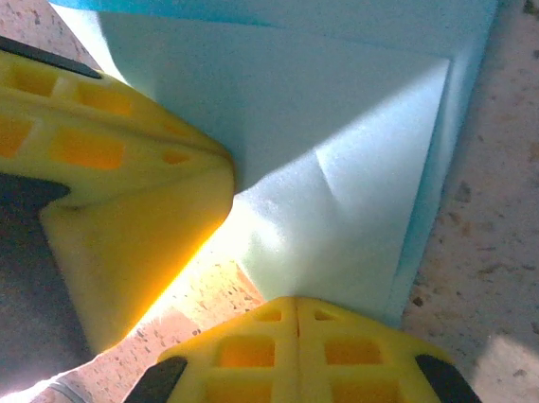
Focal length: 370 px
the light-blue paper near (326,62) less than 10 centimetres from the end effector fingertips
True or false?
True.
